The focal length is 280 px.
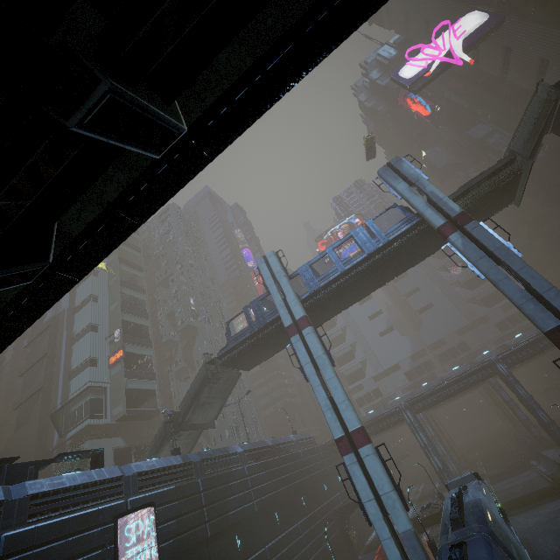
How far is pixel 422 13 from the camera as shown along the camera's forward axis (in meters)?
50.9

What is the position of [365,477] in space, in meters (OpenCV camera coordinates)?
(5.30, 12.25, 17.39)

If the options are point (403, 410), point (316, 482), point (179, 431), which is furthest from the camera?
point (403, 410)

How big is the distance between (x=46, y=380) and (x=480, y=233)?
60.7 m

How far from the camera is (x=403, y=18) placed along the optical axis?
5591 centimetres

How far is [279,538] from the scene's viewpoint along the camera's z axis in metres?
24.9

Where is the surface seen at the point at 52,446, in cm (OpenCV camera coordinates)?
(-3099, 2266, 3806)

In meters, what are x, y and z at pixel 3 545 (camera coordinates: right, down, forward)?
(-12.04, 11.58, 12.21)

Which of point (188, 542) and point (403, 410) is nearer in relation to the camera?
point (188, 542)

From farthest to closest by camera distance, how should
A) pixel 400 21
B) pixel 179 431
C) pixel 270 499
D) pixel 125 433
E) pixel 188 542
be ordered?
pixel 400 21 > pixel 125 433 > pixel 179 431 > pixel 270 499 > pixel 188 542

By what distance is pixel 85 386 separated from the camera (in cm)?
3925

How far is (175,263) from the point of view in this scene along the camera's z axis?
242 ft

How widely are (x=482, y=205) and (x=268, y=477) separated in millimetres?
31786

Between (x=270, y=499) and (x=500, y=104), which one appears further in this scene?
(x=500, y=104)

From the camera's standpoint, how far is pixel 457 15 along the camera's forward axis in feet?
147

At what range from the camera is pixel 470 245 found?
1906 centimetres

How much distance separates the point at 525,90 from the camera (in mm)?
48469

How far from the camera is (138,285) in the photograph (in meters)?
55.3

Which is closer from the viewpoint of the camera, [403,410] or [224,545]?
[224,545]

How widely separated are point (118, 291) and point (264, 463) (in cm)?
3800

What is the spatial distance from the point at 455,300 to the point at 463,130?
140ft

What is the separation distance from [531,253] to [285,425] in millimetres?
70440

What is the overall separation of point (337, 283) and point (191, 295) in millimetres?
49221
